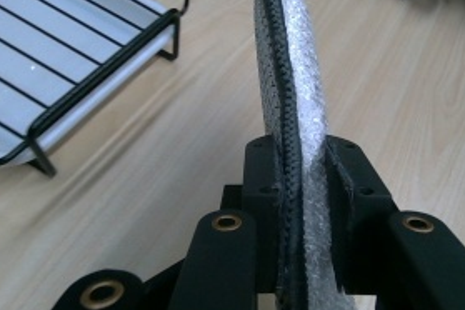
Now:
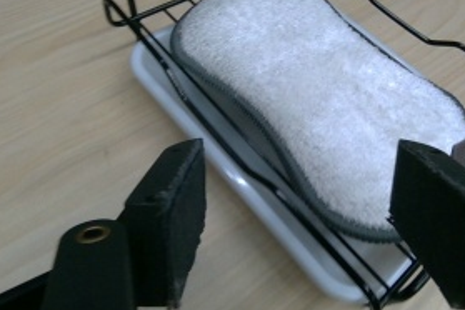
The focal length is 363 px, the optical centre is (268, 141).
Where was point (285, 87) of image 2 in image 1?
out of view
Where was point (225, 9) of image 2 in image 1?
out of view
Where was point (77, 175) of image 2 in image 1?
out of view
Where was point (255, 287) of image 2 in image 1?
out of view
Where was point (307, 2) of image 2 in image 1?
out of view
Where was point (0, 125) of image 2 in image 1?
out of view
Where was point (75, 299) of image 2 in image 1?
on the gripper
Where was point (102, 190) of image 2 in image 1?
out of view
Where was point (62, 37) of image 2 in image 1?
out of view
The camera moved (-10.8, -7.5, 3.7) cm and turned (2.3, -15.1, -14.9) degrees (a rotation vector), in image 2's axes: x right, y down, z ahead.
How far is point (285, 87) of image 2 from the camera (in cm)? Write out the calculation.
Match in image 1: out of view, so can't triangulate
Depth by eye ~ 16.5 cm
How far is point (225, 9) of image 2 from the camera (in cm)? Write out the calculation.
Match in image 1: out of view, so can't triangulate
Depth by eye ~ 18.7 cm
